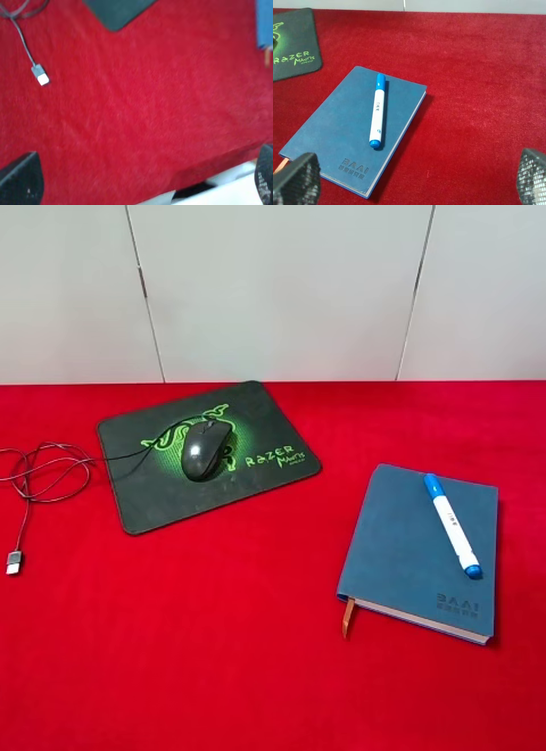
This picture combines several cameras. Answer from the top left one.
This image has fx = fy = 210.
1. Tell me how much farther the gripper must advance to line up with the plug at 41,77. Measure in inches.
10.7 in
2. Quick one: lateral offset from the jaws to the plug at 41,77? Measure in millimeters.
165 mm to the left
